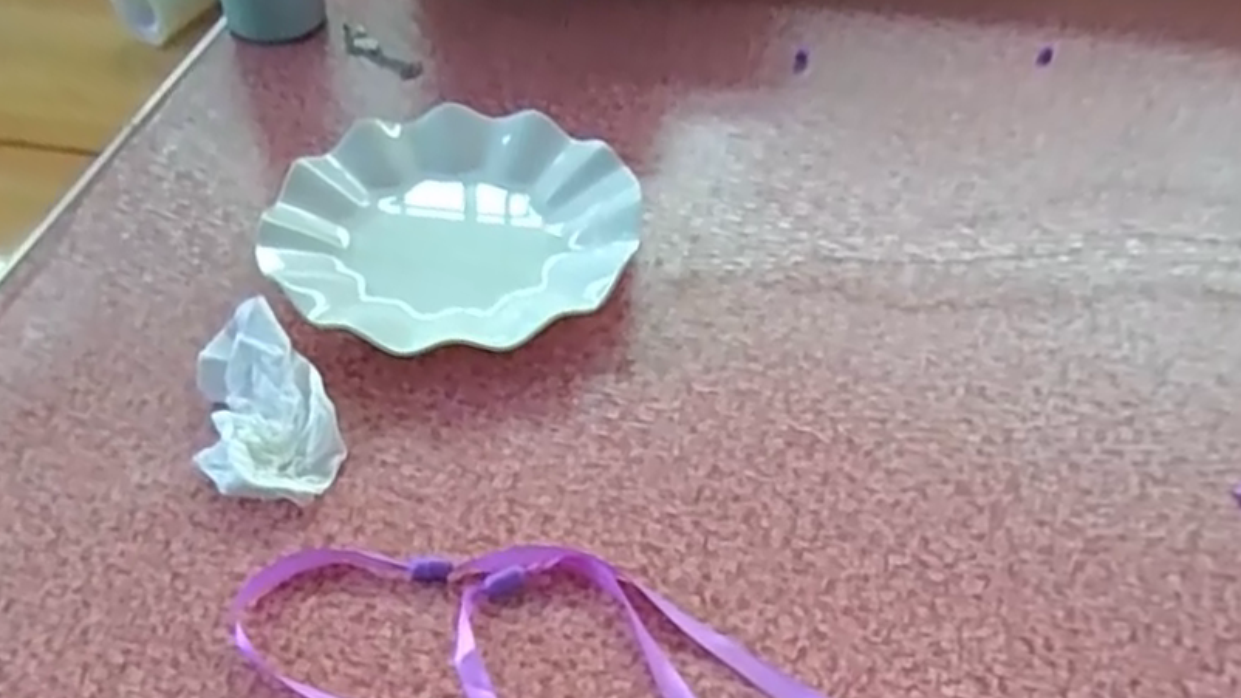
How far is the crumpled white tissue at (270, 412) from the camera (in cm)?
45.1
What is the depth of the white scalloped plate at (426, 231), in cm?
52.6
